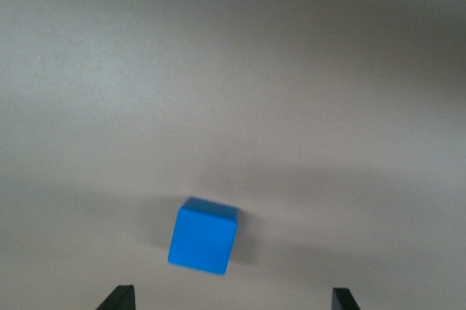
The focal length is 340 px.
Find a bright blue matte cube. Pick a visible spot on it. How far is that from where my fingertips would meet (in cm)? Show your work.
Where the fingertips would meet: pixel (236, 295), depth ~ 16.4 cm
Bright blue matte cube: pixel (206, 226), depth ~ 28.2 cm
Forward = object depth - fingertip depth = 28.2 - 16.4 = 11.8 cm
Right of the fingertips ~ -3.4 cm
Down from the fingertips ~ -1.5 cm
Distance = sqrt(forward**2 + right**2 + down**2) = sqrt(11.8**2 + (-3.4)**2 + (-1.5)**2) = 12.4 cm
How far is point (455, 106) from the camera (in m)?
0.322
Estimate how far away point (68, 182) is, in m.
0.319
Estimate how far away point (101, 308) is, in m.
0.126
